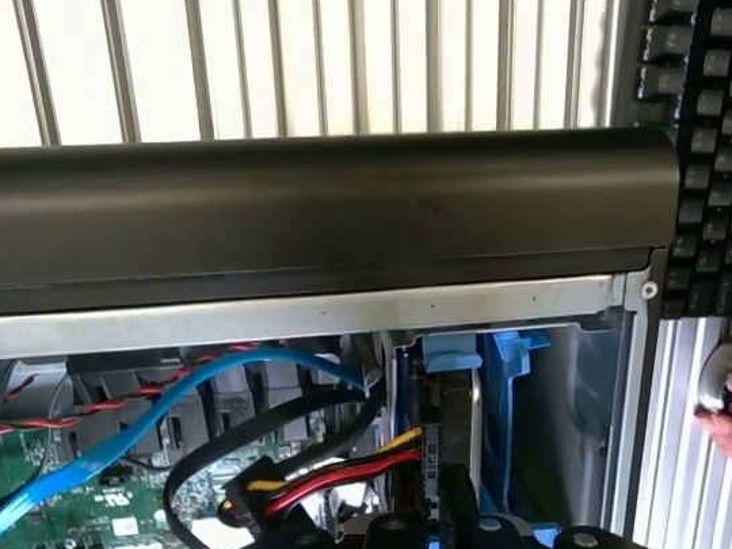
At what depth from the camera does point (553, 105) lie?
0.30 meters

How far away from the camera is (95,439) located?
222 mm

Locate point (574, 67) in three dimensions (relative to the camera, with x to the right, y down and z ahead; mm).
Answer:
(117, -116, 294)

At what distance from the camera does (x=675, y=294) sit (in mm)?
301

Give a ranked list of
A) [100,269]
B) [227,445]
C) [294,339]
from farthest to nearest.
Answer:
[294,339], [227,445], [100,269]

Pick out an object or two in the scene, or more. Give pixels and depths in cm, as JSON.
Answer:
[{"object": "round knob", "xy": [720, 377], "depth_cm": 34.4}]

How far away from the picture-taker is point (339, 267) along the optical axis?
0.440 ft

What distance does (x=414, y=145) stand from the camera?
0.437ft

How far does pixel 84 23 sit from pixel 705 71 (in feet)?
1.03

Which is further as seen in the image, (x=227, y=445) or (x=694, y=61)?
(x=694, y=61)

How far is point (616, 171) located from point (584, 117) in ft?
0.62

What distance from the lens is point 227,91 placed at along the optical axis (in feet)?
0.92

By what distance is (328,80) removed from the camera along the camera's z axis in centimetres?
28.4

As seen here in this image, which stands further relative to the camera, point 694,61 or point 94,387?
point 694,61

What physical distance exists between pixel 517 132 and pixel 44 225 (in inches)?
4.65

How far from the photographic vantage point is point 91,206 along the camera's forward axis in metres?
0.12

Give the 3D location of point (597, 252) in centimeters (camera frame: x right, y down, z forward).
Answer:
(6.2, -0.6, 14.0)

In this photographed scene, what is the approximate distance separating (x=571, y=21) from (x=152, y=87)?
0.744ft
